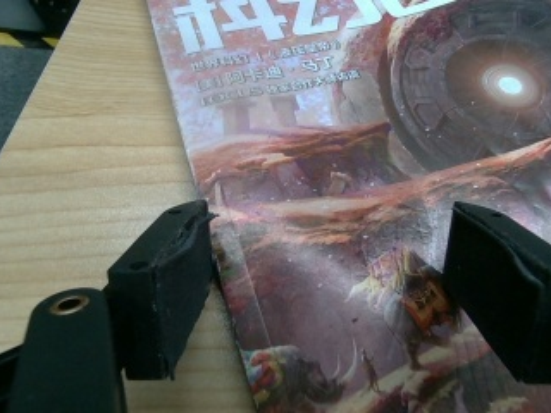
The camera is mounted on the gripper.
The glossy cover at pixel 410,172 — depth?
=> That's 0.123 metres.
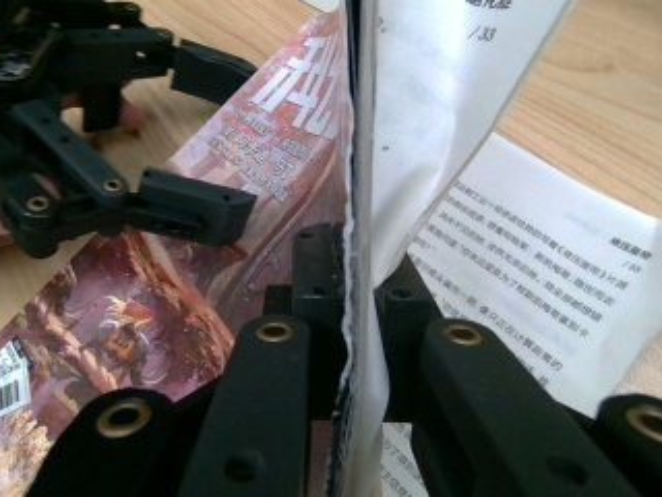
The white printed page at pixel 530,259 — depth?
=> That's 0.170 metres.
